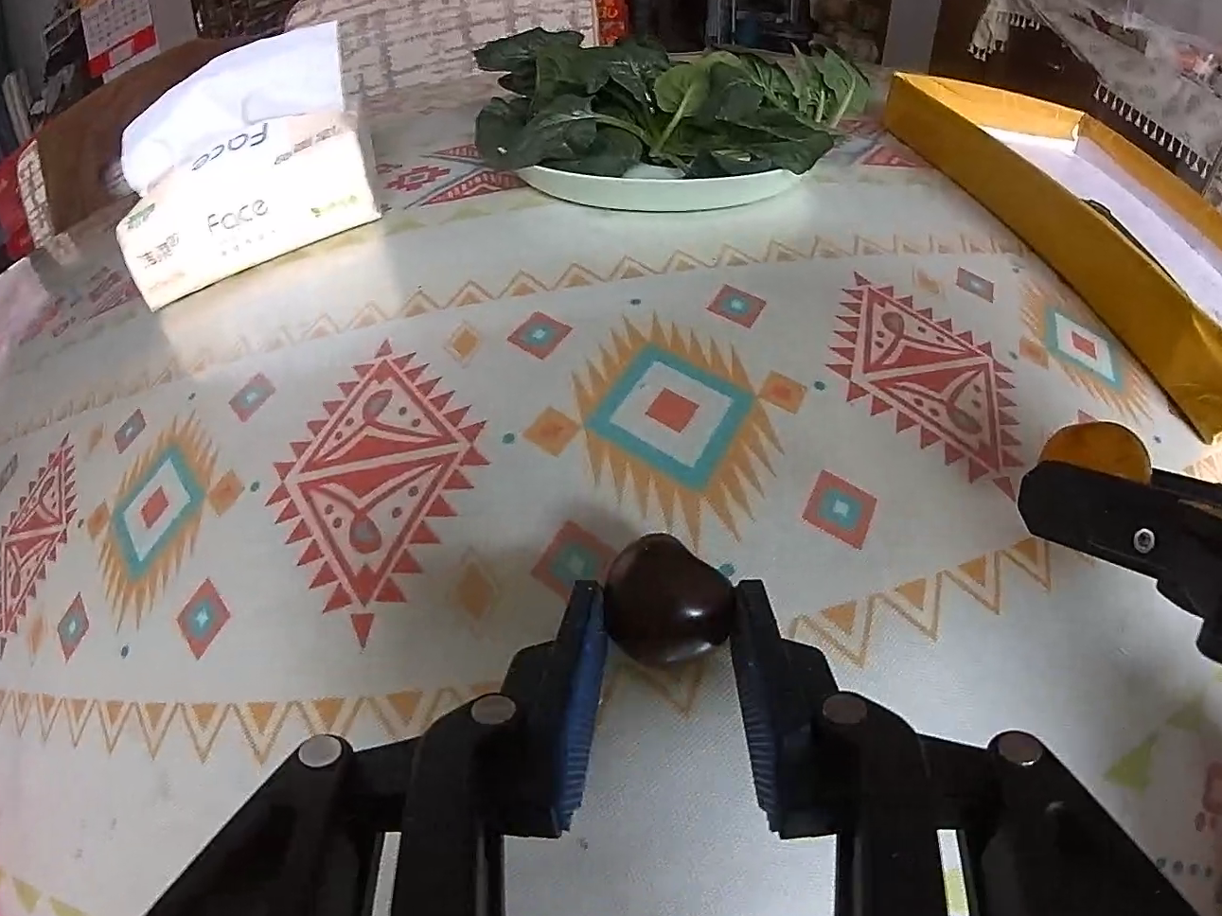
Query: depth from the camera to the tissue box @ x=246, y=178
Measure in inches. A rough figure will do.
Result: around 8 inches
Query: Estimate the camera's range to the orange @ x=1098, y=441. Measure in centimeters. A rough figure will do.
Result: around 12 centimeters
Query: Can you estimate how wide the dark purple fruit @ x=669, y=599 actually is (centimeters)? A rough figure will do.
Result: around 3 centimeters
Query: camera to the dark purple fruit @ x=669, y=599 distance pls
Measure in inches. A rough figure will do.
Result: around 4 inches
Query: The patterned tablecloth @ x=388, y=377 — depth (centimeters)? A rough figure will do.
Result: around 18 centimeters
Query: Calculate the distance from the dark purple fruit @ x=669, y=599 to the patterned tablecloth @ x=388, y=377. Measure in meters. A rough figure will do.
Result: around 0.13 meters
